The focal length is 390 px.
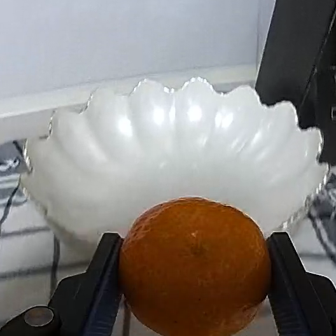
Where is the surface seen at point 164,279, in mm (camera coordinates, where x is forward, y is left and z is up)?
(100, 1, -29)

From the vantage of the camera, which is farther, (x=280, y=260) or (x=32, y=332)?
(x=280, y=260)

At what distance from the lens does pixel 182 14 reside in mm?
481

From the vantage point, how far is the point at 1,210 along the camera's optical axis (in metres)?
0.391

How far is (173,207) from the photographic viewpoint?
0.376 ft

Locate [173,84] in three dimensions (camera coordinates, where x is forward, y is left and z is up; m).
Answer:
(0.526, -0.007, 0.113)

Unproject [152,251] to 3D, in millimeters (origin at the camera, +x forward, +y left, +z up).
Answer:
(105, 4, -23)

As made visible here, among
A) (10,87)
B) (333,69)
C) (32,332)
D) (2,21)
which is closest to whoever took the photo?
(32,332)

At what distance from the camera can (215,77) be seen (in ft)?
1.751

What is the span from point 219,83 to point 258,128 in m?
0.132

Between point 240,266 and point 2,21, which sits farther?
point 2,21

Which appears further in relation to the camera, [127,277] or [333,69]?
[333,69]

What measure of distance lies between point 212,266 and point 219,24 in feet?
1.506

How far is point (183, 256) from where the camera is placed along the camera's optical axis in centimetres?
10.2

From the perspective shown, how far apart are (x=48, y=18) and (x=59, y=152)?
0.571ft

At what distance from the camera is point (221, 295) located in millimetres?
97

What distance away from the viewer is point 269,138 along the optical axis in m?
0.414

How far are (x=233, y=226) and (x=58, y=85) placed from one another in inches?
17.33

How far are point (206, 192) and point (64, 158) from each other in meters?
0.151

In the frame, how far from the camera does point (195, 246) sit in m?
0.103

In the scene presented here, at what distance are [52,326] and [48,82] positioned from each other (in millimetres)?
457

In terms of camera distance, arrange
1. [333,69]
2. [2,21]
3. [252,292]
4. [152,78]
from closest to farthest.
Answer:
1. [252,292]
2. [333,69]
3. [2,21]
4. [152,78]

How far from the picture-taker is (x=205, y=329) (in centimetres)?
9.9
